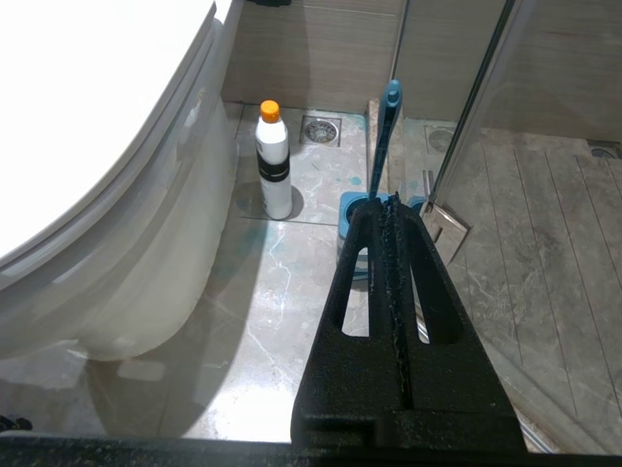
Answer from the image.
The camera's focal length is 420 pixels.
Say the depth of the spot at pixel [166, 355]. A rough figure will do.
The depth is 76cm.
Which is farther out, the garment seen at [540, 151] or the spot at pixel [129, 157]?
I can't see the garment here.
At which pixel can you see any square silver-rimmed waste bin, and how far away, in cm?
This photo doesn't show any square silver-rimmed waste bin.
Figure out whether the spot at pixel [330, 89] or the spot at pixel [198, 107] is nearer the camera.
The spot at pixel [198, 107] is in front.
Can the camera see the floor right now?
yep
